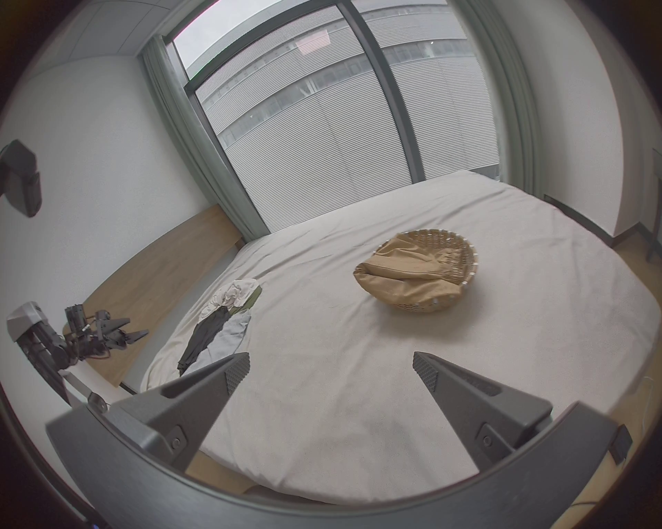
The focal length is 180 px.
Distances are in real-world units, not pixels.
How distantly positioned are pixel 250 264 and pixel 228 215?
69.3cm

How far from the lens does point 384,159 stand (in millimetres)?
1206

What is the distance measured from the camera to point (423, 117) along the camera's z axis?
0.905m

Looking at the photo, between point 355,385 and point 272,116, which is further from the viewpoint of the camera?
point 272,116

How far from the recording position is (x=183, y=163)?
3.862 ft

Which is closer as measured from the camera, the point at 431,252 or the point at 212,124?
the point at 431,252

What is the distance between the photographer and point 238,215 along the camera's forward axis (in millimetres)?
1449

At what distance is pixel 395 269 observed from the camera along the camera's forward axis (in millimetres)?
372

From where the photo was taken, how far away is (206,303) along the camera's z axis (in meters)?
0.918

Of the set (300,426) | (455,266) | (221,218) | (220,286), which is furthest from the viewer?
(221,218)

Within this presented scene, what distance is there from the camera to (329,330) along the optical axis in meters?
0.459

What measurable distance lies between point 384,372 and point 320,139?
1.454 m

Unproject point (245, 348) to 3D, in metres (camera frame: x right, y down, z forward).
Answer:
(-0.280, 0.276, 0.527)

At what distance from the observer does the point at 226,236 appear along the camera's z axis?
1.418 m

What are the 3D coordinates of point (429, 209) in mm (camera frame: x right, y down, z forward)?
(458, -255, 745)

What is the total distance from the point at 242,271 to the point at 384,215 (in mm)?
906

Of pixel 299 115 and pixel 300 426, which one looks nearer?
pixel 300 426

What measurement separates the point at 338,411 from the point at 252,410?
0.220 metres

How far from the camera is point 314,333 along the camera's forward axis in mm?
472

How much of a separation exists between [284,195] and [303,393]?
1.447 meters

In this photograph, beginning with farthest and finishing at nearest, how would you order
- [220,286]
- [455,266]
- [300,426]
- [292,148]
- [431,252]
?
[292,148] > [220,286] > [431,252] > [455,266] > [300,426]

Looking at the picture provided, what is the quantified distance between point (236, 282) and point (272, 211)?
939mm

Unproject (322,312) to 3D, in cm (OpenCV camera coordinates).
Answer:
(-2.4, 14.1, 52.3)
